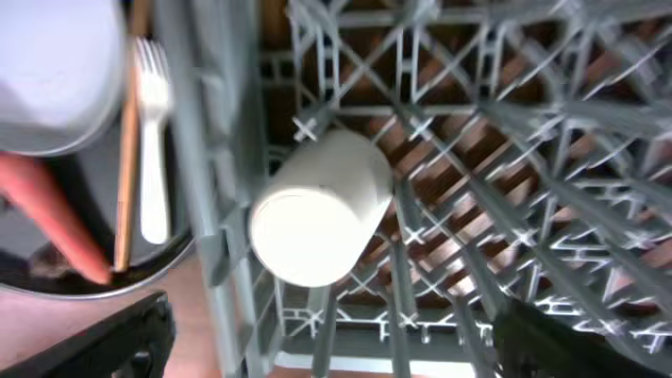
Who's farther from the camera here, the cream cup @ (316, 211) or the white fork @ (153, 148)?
white fork
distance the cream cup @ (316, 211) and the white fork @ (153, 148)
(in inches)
6.6
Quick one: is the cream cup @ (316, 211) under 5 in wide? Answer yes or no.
yes
